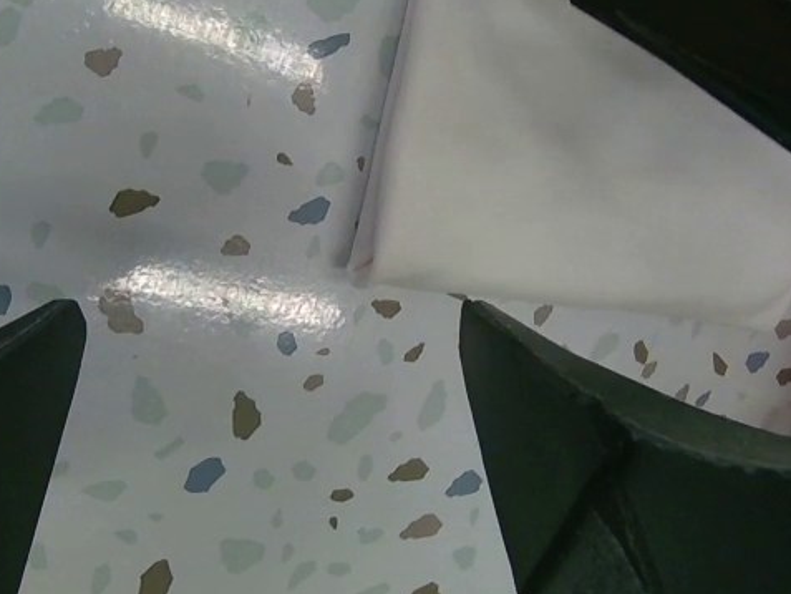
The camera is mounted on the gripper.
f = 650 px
(1) Tell me the gap between the fingertips and the white cloth at (549, 168). Reply in plain English.
Solution: That's about 0.149 m.
